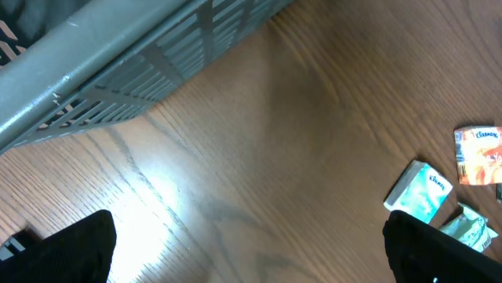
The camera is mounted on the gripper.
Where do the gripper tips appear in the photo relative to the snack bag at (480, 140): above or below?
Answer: below
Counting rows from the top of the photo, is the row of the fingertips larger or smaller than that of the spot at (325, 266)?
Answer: smaller
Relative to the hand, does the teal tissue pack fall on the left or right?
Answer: right
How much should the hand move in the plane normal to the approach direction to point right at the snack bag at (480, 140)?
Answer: right 0.298 metres and down 0.097 metres
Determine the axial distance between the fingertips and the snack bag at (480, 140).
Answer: 0.242 metres
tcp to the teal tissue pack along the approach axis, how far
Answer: 0.204 metres
